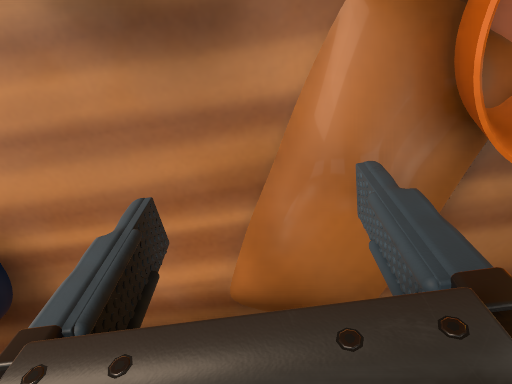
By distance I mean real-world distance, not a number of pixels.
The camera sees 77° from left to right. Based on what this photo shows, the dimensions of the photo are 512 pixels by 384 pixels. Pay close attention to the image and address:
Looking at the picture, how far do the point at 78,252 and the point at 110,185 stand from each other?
63 mm

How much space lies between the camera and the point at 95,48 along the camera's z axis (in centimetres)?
16.4

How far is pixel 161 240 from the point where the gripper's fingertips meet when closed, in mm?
49

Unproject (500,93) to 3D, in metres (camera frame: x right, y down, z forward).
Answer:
(0.122, -0.049, 0.159)

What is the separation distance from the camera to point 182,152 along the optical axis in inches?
7.45

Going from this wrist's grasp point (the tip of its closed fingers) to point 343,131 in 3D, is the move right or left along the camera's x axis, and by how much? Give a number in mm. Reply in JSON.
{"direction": "right", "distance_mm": 44}

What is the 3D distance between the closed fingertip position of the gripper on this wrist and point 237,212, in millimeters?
56

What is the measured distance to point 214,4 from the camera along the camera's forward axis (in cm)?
15.4

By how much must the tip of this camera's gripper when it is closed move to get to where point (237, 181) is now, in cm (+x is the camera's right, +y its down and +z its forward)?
(-1.2, -1.3, 4.4)

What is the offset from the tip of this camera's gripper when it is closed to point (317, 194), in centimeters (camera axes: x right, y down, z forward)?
(3.4, -0.5, 2.4)

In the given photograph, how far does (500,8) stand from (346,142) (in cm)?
9.1

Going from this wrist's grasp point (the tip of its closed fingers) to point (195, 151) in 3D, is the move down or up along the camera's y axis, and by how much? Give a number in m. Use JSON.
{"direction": "up", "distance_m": 0.031}

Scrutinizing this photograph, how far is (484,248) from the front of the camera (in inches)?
8.62

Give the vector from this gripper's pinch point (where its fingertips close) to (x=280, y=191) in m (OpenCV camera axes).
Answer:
(0.014, -0.007, 0.036)

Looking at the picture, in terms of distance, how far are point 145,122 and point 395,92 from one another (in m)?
0.133

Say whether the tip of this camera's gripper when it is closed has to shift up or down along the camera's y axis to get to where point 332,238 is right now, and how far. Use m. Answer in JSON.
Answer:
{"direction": "down", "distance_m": 0.020}

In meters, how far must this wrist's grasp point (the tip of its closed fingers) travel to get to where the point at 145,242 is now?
0.053

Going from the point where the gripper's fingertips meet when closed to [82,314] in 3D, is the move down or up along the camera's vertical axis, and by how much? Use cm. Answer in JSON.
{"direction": "down", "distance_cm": 2.8}

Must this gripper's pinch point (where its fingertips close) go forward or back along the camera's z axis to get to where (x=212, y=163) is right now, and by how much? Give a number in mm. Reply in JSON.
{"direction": "forward", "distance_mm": 39}

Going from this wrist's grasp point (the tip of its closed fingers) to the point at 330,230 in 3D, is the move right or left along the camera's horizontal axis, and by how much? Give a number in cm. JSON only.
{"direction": "right", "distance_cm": 4.3}
